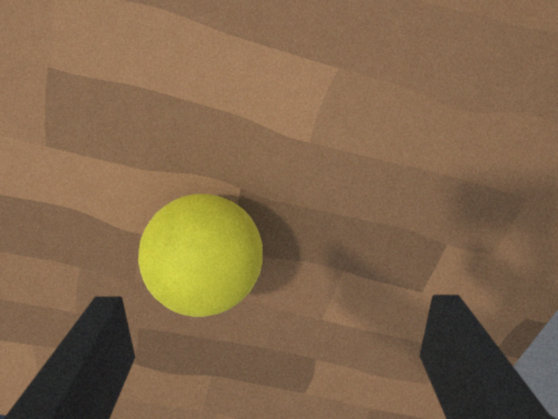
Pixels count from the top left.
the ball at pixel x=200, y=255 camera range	182 mm
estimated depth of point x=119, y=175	229 mm
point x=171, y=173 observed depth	228 mm
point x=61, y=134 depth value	217 mm
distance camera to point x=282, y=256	256 mm
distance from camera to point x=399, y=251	255 mm
